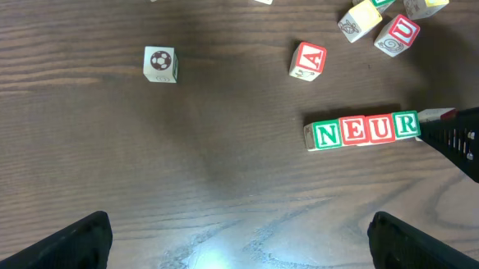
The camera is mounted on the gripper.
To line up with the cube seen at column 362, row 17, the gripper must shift right.
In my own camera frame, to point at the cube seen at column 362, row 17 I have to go up.
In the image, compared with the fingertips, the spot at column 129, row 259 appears lower.
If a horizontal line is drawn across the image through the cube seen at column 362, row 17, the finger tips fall below it.
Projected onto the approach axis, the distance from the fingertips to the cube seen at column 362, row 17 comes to 10.0 inches.
